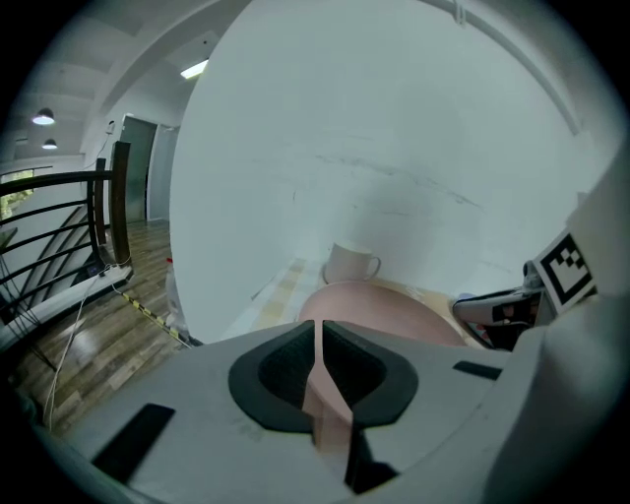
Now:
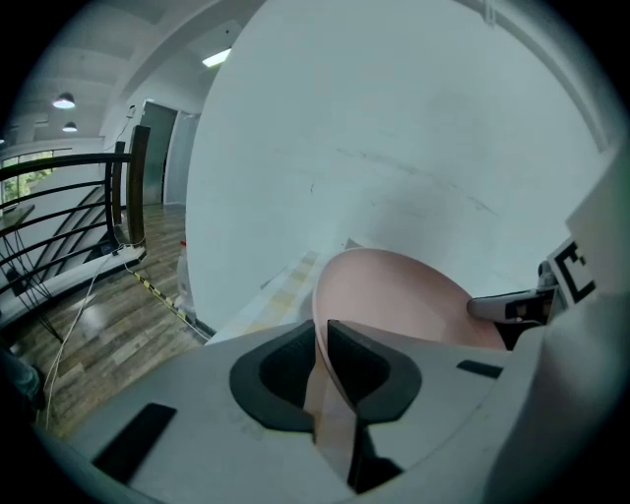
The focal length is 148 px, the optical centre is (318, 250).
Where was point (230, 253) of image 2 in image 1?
[218, 266]
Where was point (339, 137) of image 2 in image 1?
[317, 144]
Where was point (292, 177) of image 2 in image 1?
[274, 186]
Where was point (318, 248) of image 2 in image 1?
[305, 254]
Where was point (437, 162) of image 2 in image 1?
[414, 162]
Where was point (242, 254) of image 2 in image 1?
[230, 266]
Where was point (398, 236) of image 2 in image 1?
[381, 236]
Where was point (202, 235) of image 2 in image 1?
[187, 250]
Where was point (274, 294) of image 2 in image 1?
[263, 305]
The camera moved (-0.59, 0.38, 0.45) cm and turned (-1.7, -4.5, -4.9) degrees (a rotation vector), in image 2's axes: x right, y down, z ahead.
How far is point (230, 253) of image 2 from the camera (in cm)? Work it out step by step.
In image 1: (218, 266)
Lens distortion: too large to triangulate
Depth: about 49.4 cm
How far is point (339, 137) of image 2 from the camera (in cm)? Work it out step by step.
In image 1: (317, 144)
Lens distortion: too large to triangulate
Depth: about 31.9 cm
